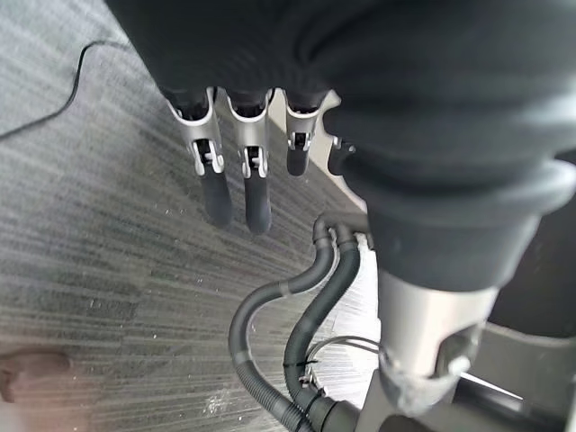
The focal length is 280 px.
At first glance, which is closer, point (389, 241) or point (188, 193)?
point (389, 241)

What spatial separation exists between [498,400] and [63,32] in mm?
803

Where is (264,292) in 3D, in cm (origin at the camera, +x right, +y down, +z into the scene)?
(-6.6, 13.0, 60.2)

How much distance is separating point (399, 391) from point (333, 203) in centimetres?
110.9

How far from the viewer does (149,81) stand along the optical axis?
0.615 meters

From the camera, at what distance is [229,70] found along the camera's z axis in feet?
0.243

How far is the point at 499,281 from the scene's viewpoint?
0.070 m

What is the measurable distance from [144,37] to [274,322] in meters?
1.019

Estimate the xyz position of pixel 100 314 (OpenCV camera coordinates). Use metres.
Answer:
(-0.422, 0.180, 0.608)

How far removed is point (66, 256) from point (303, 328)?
484 millimetres

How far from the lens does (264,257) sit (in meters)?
0.939

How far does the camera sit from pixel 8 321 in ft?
1.632

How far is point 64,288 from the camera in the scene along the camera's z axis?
55.4 centimetres

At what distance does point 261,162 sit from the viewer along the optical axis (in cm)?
13.9

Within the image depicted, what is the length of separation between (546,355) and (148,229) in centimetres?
70.1

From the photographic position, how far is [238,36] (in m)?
0.063

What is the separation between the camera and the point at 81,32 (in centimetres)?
51.4

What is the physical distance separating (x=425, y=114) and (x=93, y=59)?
70.2 centimetres

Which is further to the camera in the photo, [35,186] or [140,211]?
[140,211]

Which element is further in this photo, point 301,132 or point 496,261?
point 301,132

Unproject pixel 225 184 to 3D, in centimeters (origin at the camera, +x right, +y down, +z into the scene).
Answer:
(-3.7, -2.5, 14.9)

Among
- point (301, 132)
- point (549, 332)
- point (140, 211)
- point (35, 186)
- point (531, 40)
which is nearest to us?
point (531, 40)

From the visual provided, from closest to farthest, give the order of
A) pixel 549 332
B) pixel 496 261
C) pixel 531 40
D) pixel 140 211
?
pixel 531 40 < pixel 496 261 < pixel 549 332 < pixel 140 211
